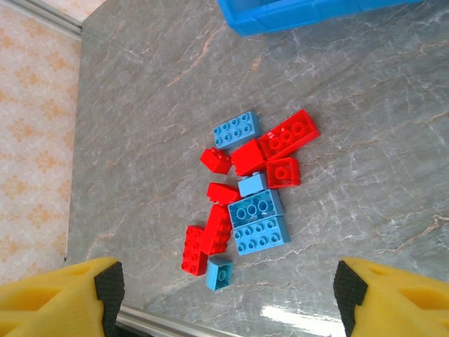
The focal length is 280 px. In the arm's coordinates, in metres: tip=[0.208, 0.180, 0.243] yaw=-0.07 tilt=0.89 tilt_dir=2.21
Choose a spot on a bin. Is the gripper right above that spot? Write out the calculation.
Bin: at (295, 14)
Where the gripper would land: (373, 233)
Offset right in the picture ≈ -0.047 m
Offset up in the picture ≈ 0.237 m
Picture right, in the arm's axes = (cos(yaw), sin(yaw)) = (cos(-0.07), sin(-0.07)) = (0.998, -0.070)
Picture up, in the arm's axes = (-sin(yaw), cos(yaw)) = (0.070, 0.998)
Move = offset right * picture right + offset up * picture up = -0.047 * (0.998, -0.070) + 0.237 * (0.070, 0.998) = (-0.030, 0.240) m
Target = tip + move = (0.208, 0.180) + (-0.030, 0.240) = (0.178, 0.420) m
Length of the move = sqrt((-0.030)^2 + 0.240^2) = 0.242 m
Lined up (within 0.02 m)? 0.242 >= 0.02, so no
